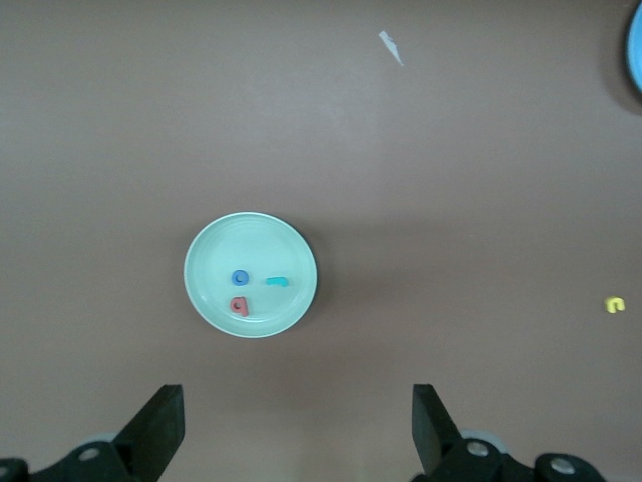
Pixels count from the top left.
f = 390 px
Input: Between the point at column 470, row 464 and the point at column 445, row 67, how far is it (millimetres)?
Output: The distance is about 558 millimeters.
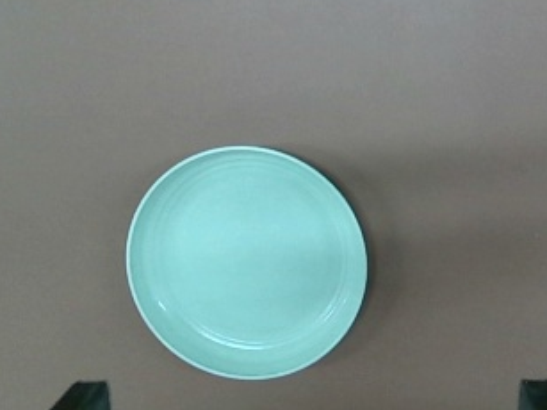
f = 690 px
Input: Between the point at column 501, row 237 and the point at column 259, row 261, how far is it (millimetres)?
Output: The distance is about 203 millimeters.
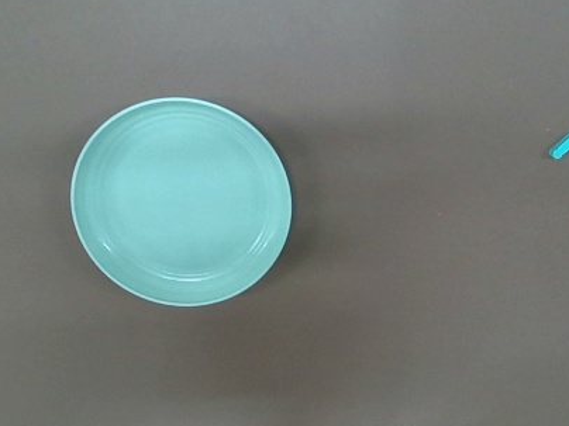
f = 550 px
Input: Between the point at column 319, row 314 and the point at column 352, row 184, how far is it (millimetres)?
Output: The distance is about 141 millimeters.
